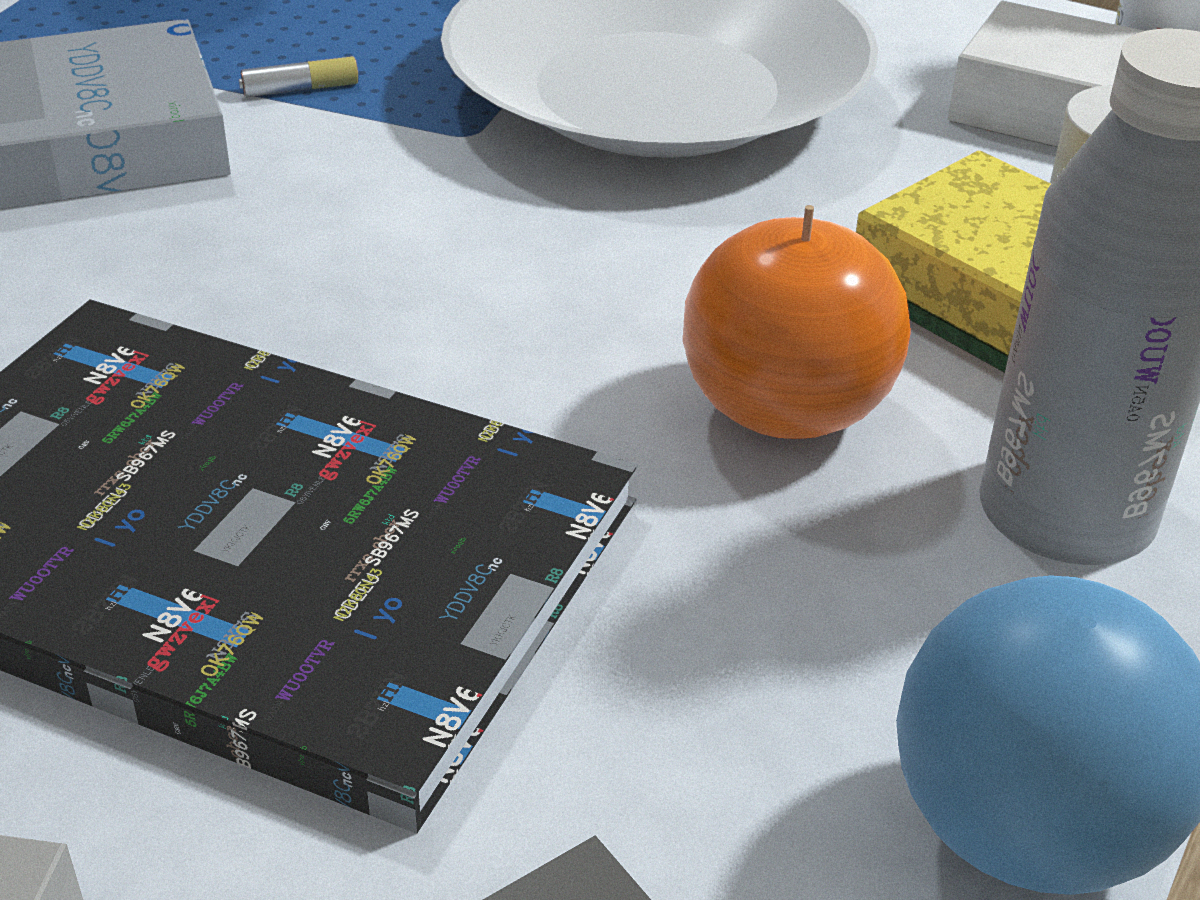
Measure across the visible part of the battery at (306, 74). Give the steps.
Real span: about 4.5 cm
Endpoints: (239, 83), (357, 69)
Span in pixels = sqrt((357 - 239)^2 + (83 - 69)^2) = 119 px
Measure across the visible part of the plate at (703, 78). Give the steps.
Real span: about 15.0 cm
Endpoints: (460, 78), (869, 78)
Span in pixels = 869 - 460 = 409 px
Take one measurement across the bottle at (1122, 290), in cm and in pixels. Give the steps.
Real span: about 14.0 cm
Endpoints: (1063, 561), (1181, 29)
Span in pixels = sqrt((1181 - 1063)^2 + (561 - 29)^2) = 545 px
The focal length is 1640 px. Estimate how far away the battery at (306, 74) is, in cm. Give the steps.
Depth = focal length * real span / span in pixels = 1640 * 4.5 / 119 = 62.0 cm
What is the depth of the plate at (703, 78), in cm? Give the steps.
Depth = focal length * real span / span in pixels = 1640 * 15.0 / 409 = 60.1 cm
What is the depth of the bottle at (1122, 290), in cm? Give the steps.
Depth = focal length * real span / span in pixels = 1640 * 14.0 / 545 = 42.1 cm
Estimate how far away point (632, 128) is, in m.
0.614
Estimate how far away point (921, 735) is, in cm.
33.9
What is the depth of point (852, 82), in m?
0.606
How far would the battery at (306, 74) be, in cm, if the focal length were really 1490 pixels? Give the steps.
Depth = focal length * real span / span in pixels = 1490 * 4.5 / 119 = 56.3 cm
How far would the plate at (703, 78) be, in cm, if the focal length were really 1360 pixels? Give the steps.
Depth = focal length * real span / span in pixels = 1360 * 15.0 / 409 = 49.9 cm
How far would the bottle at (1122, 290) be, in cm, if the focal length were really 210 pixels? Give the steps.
Depth = focal length * real span / span in pixels = 210 * 14.0 / 545 = 5.4 cm
